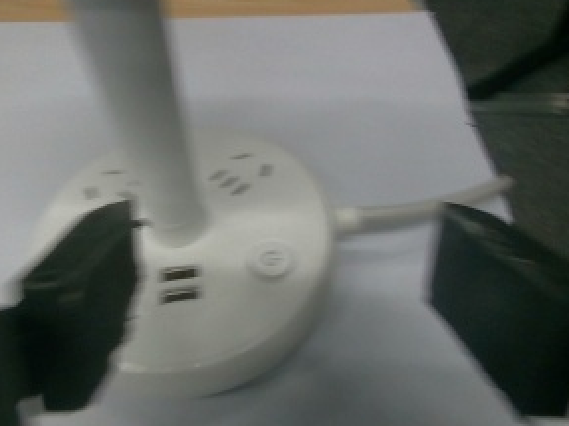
Query: Is the power button near (270, 260) more than 4 in from where the picture was taken? Write 1 for yes and 0 for no.
Result: 1
Query: Guess how far the point at (102, 276) is from the lens. Use a full sentence.
Result: The point at (102, 276) lies at roughly 2.7 in from the camera.
Query: Looking at this photo, is the stem near (129, 98) farther from the camera than the point at (514, 203)? Write 1 for yes and 0 for no.
Result: 0
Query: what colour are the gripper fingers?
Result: black or very dark grey
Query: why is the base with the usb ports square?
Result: it's not square, it's round
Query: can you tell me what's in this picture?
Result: a blurry view of a round white power strip base with outlets, usb ports, a button and an upright post, sitting on a pale surface between two dark gripper fingers.
Query: How far from the camera would you say the point at (322, 14) is? Use a full sentence.
Result: From the viewpoint of this photo, the point at (322, 14) is 14.3 in away.
